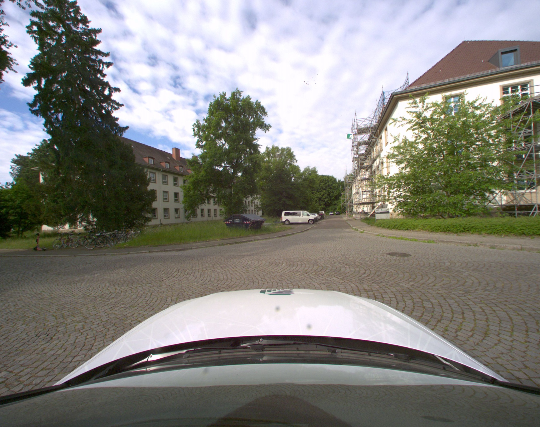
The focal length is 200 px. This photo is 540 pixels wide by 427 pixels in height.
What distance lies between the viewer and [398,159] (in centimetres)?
1621

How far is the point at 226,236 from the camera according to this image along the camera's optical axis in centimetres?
1453

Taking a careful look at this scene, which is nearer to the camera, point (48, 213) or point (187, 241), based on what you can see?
point (187, 241)

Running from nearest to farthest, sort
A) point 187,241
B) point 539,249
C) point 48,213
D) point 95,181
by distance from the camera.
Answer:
point 539,249
point 187,241
point 48,213
point 95,181

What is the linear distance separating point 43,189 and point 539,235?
1321 inches

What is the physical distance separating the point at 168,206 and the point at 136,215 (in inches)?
753

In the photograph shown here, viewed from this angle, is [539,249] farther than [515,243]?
No

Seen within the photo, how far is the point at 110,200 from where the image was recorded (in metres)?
20.2

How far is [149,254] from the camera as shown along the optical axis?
9.90m

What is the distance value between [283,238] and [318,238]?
85.5 inches

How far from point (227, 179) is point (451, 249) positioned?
1175 inches

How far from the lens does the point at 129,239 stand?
13529 millimetres

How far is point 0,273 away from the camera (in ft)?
23.3

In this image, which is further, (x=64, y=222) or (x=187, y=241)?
(x=64, y=222)

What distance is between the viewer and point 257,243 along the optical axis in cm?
1119

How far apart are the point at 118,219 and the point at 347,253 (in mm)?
23398

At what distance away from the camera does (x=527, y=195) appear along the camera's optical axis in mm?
16371

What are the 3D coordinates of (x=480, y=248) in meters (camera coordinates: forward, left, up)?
(7.25, -7.43, -1.29)

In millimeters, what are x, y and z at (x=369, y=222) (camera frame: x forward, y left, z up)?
(22337, -10624, -1069)

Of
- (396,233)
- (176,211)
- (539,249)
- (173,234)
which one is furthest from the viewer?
(176,211)

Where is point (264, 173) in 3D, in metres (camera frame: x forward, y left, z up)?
(47.36, 2.13, 9.02)

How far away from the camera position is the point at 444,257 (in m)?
5.94

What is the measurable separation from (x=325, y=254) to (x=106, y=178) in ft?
81.8
